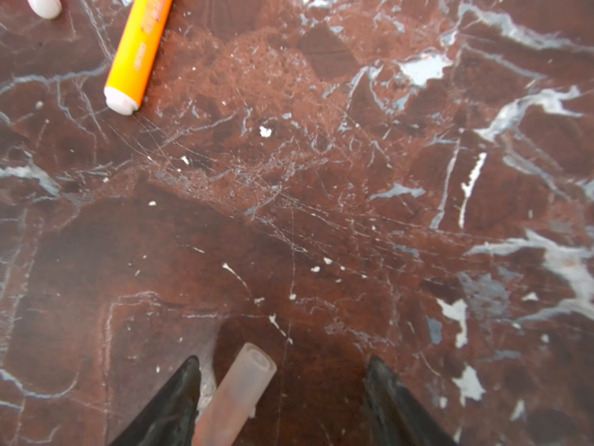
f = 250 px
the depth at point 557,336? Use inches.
3.8 in
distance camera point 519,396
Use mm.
95 mm
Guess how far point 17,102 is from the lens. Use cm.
13.8 cm
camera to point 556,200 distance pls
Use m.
0.106 m
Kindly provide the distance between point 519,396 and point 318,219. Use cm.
9.3 cm
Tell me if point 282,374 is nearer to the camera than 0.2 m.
yes
